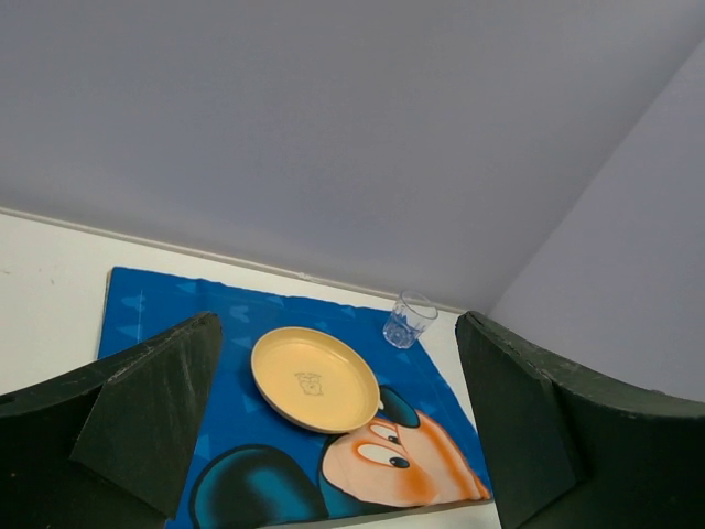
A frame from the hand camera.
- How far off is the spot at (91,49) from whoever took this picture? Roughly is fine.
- 58 centimeters
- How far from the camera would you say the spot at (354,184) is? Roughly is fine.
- 82 centimeters
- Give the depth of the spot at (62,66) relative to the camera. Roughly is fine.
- 58 centimeters
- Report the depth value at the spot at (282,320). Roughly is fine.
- 73 centimeters
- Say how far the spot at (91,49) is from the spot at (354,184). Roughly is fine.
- 45 centimeters
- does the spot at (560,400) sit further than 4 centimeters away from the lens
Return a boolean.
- True
